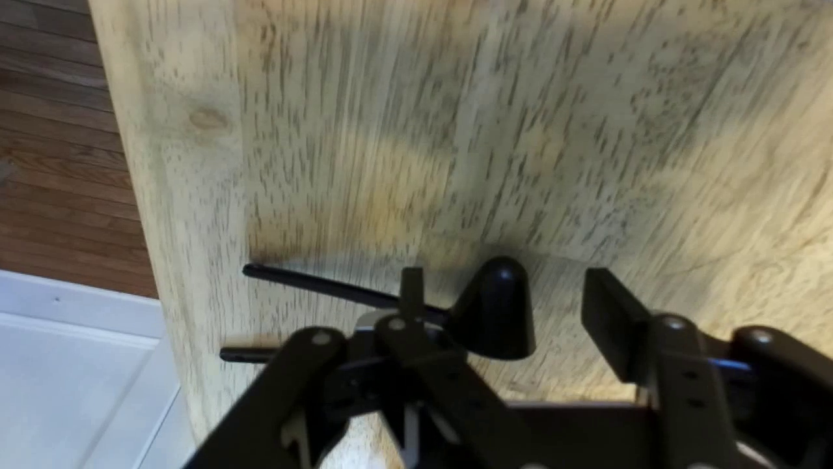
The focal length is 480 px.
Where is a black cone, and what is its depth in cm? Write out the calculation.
Pixel: (490, 327)
Endpoints: (483, 266), (492, 358)
Apparent size = sqrt((492 - 483)^2 + (358 - 266)^2) = 92 px
Actual size: about 3.4 cm
Distance from the camera = focal length * actual size / apparent size = 480 * 3.4 / 92 = 17.7 cm
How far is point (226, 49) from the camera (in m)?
0.133
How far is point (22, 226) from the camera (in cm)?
140.5
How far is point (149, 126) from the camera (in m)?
0.151
